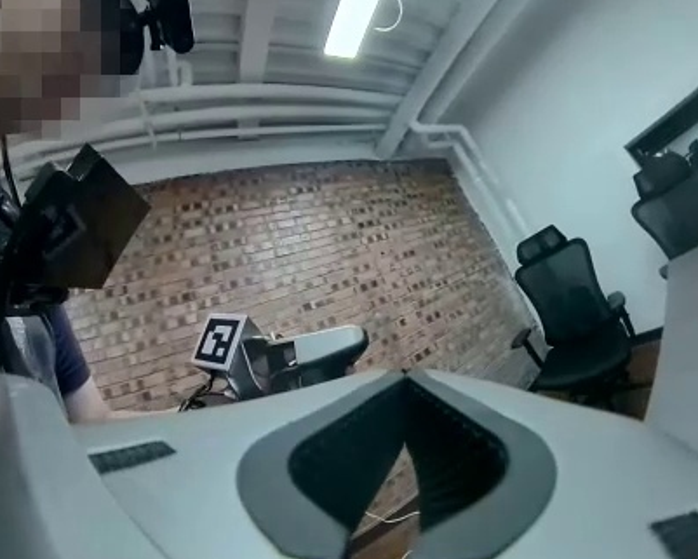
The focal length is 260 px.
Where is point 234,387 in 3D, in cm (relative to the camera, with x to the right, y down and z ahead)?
(-11.4, 10.6, 25.4)

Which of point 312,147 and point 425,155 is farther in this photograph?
point 425,155

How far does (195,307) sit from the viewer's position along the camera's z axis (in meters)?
1.326

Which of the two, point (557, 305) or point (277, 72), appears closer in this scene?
point (557, 305)

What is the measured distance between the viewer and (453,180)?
228.3 cm

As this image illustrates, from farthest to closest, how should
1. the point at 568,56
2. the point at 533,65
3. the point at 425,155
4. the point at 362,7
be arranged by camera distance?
the point at 425,155 → the point at 533,65 → the point at 568,56 → the point at 362,7

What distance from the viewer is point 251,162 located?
166.5cm

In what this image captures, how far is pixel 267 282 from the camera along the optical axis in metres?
1.479

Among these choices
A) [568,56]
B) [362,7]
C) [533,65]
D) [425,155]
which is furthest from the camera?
[425,155]

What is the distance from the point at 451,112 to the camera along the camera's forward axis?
2032mm

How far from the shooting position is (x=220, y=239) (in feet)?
4.832

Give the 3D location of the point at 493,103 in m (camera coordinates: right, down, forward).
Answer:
(1.169, -1.469, 1.658)

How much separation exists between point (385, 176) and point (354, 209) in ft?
1.556

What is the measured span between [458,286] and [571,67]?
1.849 metres

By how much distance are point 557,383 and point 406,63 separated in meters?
2.531

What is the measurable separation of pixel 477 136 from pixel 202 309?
2.430 metres

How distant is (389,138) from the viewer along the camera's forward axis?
1894 mm

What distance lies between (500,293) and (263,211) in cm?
190.8

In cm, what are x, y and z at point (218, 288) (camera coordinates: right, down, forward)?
(-69.6, 5.8, 139.3)

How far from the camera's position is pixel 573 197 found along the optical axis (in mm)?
1371

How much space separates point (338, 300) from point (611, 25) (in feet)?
8.361

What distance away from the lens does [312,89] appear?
1.401m
